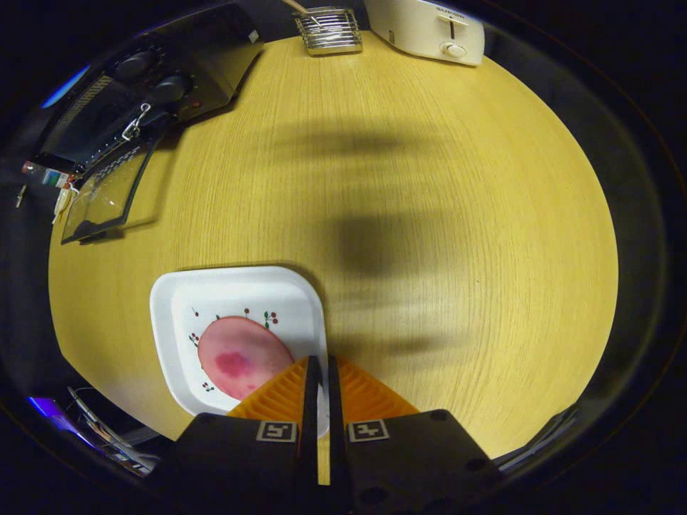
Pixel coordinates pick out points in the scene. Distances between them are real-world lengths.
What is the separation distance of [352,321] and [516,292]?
13.5 centimetres

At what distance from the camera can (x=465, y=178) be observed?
15.6 cm

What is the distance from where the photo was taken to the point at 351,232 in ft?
0.540

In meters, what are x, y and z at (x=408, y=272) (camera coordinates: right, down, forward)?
(0.046, 0.012, 0.159)

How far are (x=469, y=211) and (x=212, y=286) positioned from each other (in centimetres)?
21.2

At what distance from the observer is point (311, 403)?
0.086 m

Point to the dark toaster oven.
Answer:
(162,93)

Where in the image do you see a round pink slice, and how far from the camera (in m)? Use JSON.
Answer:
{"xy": [237, 354], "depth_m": 0.156}

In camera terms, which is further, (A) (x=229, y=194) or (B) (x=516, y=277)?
(A) (x=229, y=194)

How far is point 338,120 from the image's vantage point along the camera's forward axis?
0.169 m

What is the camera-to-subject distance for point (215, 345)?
16.0cm

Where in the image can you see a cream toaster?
(430, 28)

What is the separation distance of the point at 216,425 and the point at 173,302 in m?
0.162

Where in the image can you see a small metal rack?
[330, 31]

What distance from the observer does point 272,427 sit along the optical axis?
6.0 cm

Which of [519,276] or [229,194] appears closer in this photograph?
[519,276]

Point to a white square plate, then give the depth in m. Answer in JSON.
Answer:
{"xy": [233, 293], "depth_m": 0.165}

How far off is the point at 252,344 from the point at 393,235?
5.50 inches

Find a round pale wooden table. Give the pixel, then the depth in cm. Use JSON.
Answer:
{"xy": [434, 179], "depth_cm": 15.9}

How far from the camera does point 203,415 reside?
0.058 meters

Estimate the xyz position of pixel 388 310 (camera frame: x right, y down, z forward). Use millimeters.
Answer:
(32, 43, 160)

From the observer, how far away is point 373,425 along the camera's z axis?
64 millimetres
